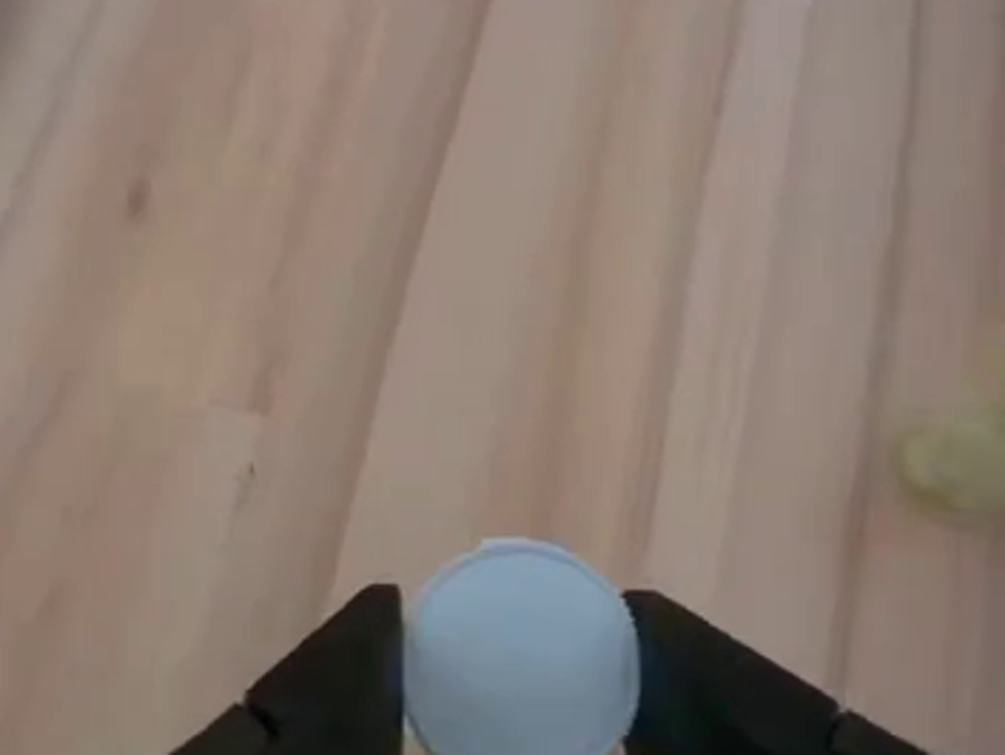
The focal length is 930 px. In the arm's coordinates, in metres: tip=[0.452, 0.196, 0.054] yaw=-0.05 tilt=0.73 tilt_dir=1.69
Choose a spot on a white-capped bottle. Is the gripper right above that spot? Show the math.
White-capped bottle: at (519, 668)
Spot straight below the gripper: (526, 644)
Error right in the picture: about 0.000 m
Error up in the picture: about -0.005 m
Picture right, in the arm's axes = (cos(yaw), sin(yaw)) = (cos(-0.05), sin(-0.05)) = (0.999, -0.050)
Picture up, in the arm's axes = (-sin(yaw), cos(yaw)) = (0.050, 0.999)
Move = error right * picture right + error up * picture up = 0.000 * (0.999, -0.050) + (-0.005) * (0.050, 0.999) = (0.000, -0.005) m
Goal = tip + move = (0.452, 0.196) + (0.000, -0.005) = (0.452, 0.191) m
Length of the move = sqrt(0.000^2 + (-0.005)^2) = 0.005 m
Lined up (within 0.02 m)? 0.005 < 0.02, so yes
